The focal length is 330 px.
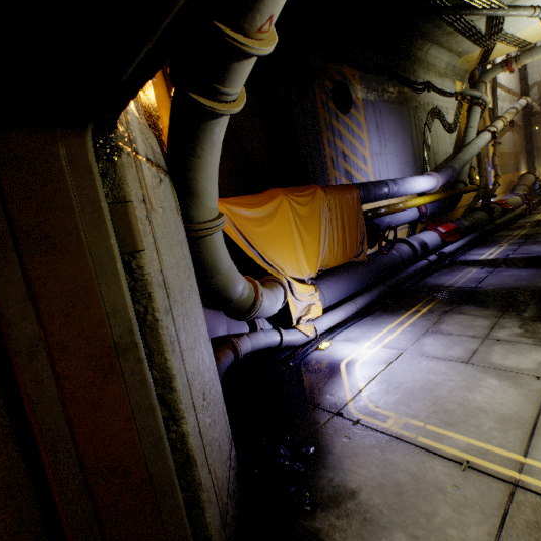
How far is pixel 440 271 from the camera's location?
7.80m

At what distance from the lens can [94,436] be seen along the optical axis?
3.73 ft

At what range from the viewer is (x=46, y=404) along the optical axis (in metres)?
1.05

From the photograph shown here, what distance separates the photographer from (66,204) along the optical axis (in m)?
1.08

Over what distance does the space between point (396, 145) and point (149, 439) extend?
1108cm

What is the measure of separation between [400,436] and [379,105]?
964cm

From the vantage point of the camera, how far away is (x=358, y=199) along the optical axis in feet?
21.7

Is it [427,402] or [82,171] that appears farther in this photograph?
[427,402]

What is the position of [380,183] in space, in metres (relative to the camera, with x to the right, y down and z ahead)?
(2.57, -2.04, 7.37)

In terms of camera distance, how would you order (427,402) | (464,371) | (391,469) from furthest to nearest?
(464,371) → (427,402) → (391,469)

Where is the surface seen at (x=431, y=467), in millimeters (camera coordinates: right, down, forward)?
(1208, 1461, 2445)

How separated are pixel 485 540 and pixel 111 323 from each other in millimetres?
2366

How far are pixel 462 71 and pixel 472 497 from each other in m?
17.8

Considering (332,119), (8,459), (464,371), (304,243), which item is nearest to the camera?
(8,459)

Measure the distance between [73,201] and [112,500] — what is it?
103cm

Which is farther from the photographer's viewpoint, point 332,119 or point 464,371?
point 332,119

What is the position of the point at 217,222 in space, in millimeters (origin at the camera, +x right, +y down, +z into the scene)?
(-410, -384, 2529)

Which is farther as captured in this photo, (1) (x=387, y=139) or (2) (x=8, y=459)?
(1) (x=387, y=139)

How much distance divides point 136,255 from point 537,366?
13.3 ft

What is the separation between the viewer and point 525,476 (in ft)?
7.23

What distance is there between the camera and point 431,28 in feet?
33.7

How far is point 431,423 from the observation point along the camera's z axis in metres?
2.88

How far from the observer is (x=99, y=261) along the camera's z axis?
1143 mm
